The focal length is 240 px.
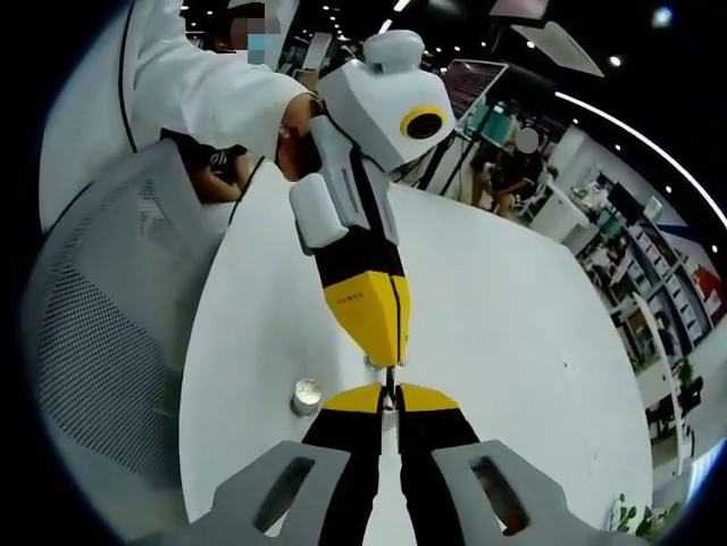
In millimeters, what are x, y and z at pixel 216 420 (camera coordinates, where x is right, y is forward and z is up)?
(-143, 152, -126)

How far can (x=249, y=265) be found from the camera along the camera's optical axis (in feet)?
0.89

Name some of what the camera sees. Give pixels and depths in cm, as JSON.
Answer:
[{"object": "metal pin", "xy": [304, 394], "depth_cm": 14.5}]

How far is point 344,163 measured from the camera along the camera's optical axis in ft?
0.37

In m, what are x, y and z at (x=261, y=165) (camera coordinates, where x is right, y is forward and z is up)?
(-0.246, 0.432, 0.241)

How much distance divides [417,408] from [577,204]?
16.251ft

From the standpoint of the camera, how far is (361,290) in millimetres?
100

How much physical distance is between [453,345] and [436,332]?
29 mm

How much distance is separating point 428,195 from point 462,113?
246mm

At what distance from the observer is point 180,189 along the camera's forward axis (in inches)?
7.72

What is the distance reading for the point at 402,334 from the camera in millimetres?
124

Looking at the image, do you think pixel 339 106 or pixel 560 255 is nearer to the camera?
pixel 339 106

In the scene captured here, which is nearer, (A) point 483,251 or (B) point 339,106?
(B) point 339,106

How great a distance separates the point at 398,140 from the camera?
12.8 centimetres

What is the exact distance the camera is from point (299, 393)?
145 mm

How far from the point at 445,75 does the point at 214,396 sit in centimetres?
99.2

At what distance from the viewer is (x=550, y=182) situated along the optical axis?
2.82 metres

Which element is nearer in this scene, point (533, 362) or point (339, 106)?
point (339, 106)
